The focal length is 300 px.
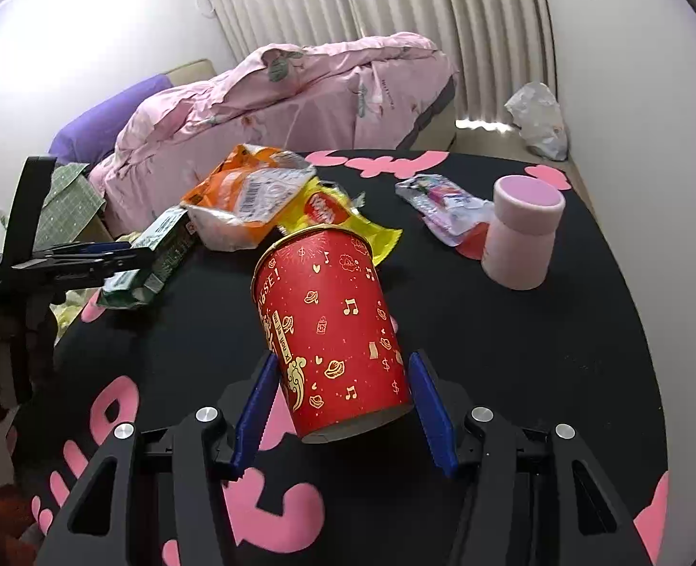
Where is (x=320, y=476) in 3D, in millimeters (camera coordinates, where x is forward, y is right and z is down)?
(120, -13, 92)

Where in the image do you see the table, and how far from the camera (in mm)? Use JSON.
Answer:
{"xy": [557, 369], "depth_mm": 135}

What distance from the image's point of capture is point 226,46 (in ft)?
6.777

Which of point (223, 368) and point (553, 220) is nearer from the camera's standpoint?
point (553, 220)

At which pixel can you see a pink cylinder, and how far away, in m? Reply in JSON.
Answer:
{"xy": [519, 235], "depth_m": 0.162}

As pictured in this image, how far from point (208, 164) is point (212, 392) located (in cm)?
72.0

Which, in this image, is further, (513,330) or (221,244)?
(221,244)

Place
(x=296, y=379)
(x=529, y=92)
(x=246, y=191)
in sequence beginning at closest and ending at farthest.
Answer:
(x=296, y=379)
(x=246, y=191)
(x=529, y=92)

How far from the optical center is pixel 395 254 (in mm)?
230

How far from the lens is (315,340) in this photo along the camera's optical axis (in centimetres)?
11.0

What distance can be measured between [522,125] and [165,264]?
5.788 ft

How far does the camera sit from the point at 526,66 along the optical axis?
1310 mm

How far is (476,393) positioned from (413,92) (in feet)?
3.174

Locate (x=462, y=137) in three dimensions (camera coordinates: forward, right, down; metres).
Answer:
(1.638, 0.737, -0.934)

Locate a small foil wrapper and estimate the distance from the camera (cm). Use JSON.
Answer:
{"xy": [443, 206], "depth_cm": 24.3}

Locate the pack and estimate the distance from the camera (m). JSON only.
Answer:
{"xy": [161, 254], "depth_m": 0.247}

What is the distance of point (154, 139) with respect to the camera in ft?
2.307

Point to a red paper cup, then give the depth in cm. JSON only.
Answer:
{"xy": [334, 331], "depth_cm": 11.1}

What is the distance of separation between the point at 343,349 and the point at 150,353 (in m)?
0.174

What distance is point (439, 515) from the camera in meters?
0.096

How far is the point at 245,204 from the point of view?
0.247m

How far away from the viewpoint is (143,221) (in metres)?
1.189
